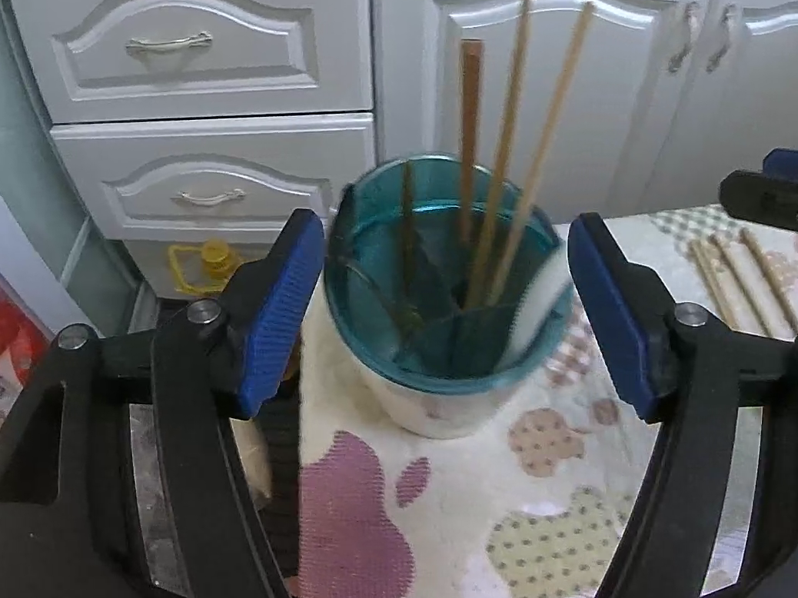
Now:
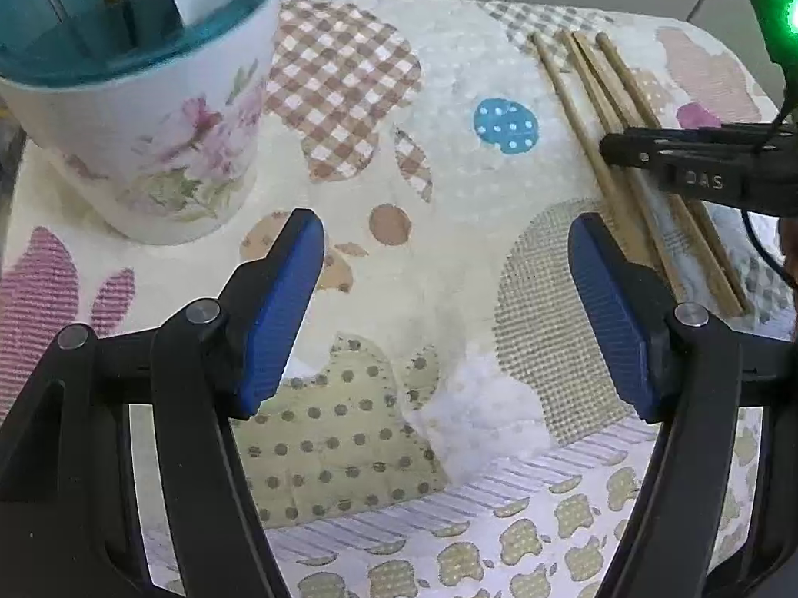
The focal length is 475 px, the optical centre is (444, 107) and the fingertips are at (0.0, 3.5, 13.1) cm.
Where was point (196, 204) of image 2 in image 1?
[475, 410]
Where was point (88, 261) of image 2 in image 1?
[389, 454]
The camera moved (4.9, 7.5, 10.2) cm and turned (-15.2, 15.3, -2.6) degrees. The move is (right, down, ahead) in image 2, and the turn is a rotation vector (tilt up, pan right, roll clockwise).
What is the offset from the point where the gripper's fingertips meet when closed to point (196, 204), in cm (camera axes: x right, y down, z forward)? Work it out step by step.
Same point in image 1: (475, 410)
Lens distortion: too large to triangulate
Estimated depth: about 16.2 cm
Right of the camera: about -9.5 cm
Down from the camera: about 3.7 cm
From the fingertips = (right, down, depth) - fingertips = (-9.5, 3.7, 16.2) - (0.0, 3.5, 13.1) = (-9.5, 0.2, 3.1) cm
Between the fingers? no
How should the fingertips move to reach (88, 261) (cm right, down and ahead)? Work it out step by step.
Same point in image 1: (389, 454)
Lens distortion: too large to triangulate
Estimated depth: about 15.7 cm
Right of the camera: about -15.7 cm
Down from the camera: about 6.8 cm
From the fingertips = (right, down, depth) - fingertips = (-15.7, 6.8, 15.7) - (0.0, 3.5, 13.1) = (-15.7, 3.3, 2.6) cm
Between the fingers? no
